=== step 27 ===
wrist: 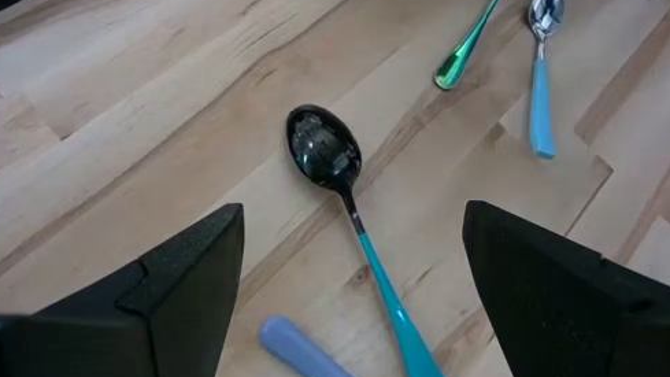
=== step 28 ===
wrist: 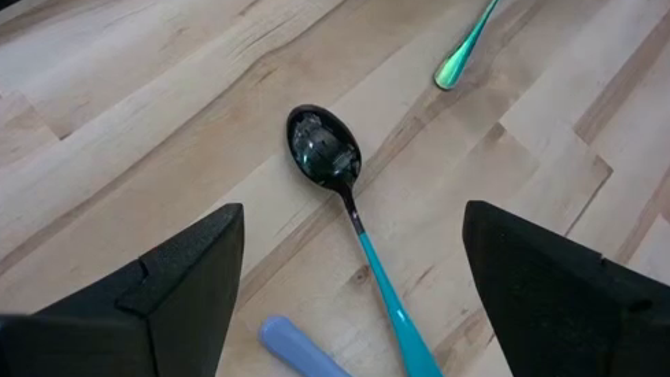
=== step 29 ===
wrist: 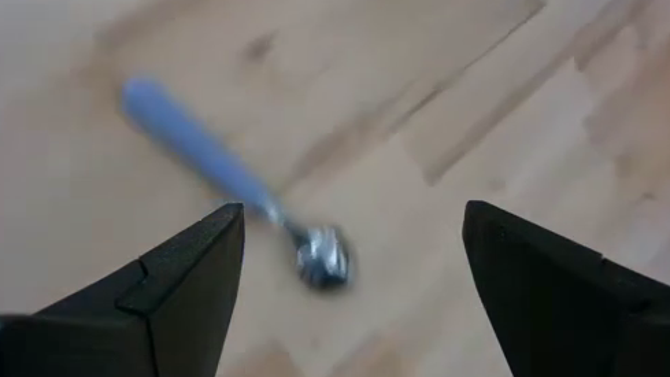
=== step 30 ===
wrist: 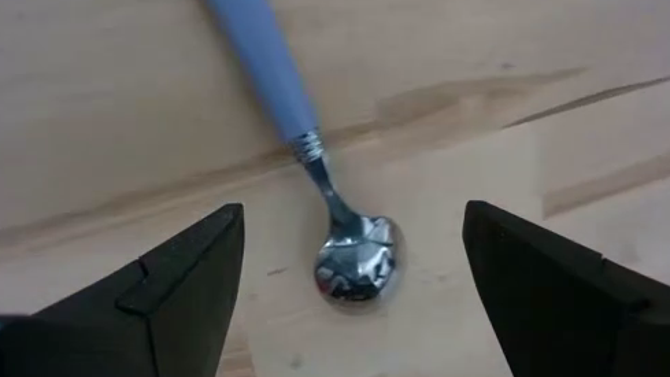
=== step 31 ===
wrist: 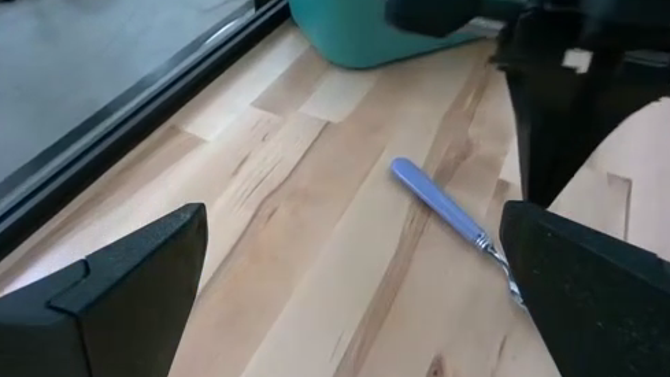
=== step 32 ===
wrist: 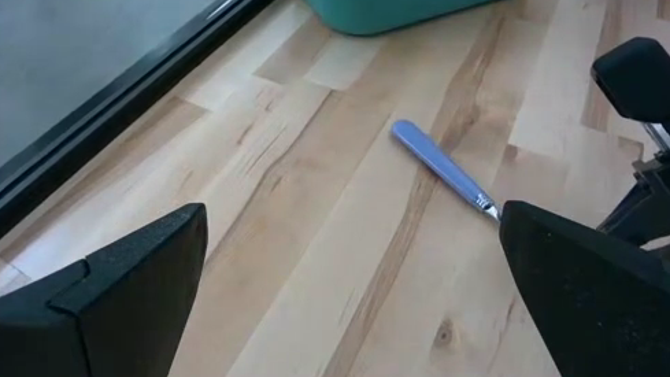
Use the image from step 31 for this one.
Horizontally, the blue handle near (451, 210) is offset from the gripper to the right.
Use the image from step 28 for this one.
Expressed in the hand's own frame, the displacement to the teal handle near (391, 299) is 34 millimetres right, 121 millimetres down and 118 millimetres forward.
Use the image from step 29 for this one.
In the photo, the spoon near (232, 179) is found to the left of the gripper.
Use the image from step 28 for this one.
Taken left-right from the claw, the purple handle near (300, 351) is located 18 millimetres left.
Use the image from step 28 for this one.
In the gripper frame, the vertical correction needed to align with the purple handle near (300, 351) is 134 millimetres down.
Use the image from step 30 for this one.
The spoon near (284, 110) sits 136 millimetres from the camera.
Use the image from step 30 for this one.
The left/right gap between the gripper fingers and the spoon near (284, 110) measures 20 millimetres left.
